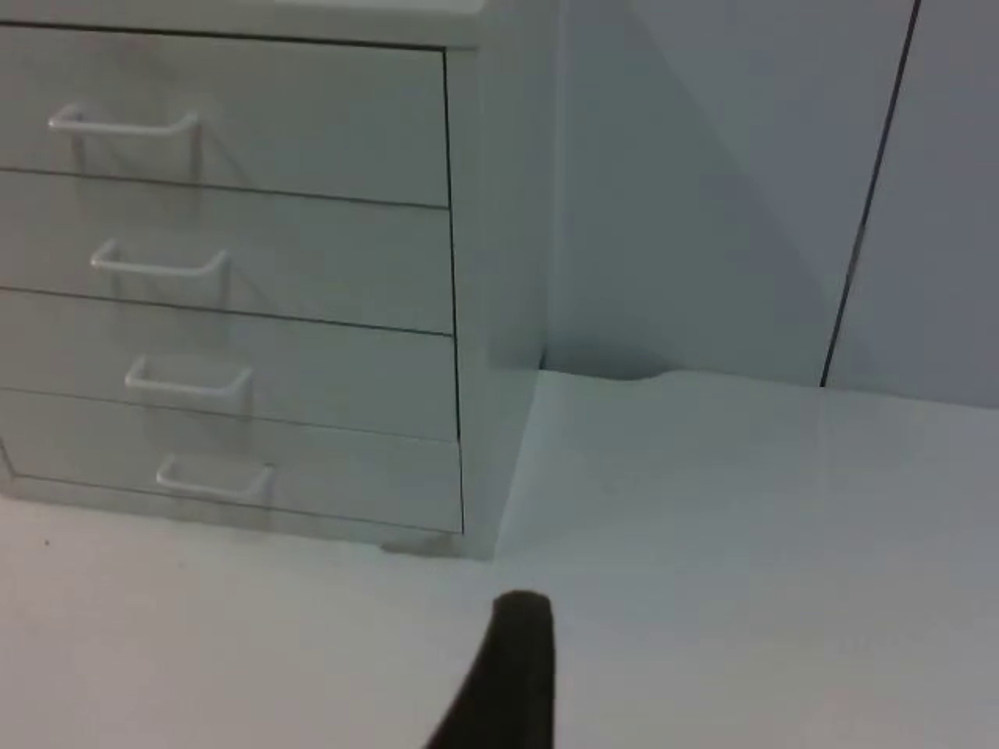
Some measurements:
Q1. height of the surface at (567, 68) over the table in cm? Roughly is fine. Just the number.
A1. 24

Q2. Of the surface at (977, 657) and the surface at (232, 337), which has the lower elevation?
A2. surface at (977, 657)

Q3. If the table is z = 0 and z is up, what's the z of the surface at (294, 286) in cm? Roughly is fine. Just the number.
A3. 20

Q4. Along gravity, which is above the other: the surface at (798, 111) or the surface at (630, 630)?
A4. surface at (798, 111)

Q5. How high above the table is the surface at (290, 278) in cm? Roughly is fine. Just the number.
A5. 20

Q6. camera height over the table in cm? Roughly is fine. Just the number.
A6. 44

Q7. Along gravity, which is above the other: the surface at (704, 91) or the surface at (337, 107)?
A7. surface at (337, 107)

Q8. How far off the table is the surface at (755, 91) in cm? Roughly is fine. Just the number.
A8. 23

